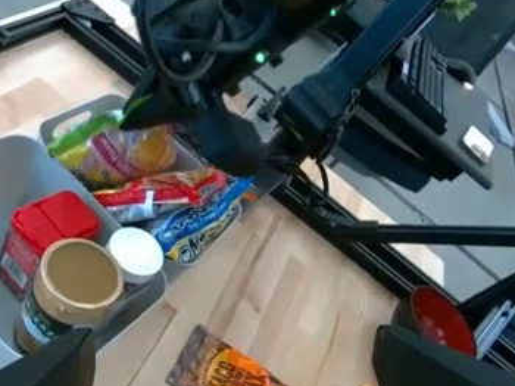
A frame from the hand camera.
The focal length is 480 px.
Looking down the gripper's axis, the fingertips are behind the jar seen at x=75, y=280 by 20 centimeters.
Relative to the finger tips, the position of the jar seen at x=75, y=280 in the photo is higher.
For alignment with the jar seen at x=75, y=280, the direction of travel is left.
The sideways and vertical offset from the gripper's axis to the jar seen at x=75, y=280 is 9 centimeters left and 7 centimeters down.
